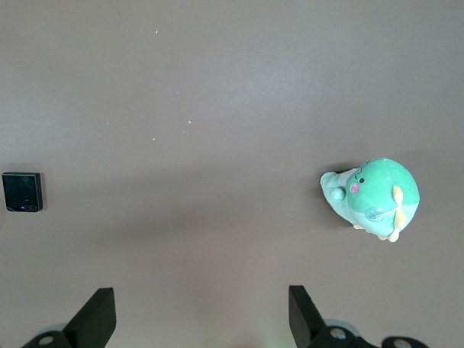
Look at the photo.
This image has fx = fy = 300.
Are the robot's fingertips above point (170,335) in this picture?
yes
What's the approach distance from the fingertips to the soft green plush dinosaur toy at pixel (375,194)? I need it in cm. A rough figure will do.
about 28 centimeters
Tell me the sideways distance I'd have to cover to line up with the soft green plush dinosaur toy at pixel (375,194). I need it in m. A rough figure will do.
right: 0.24 meters
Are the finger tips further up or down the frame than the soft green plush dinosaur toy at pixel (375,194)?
down
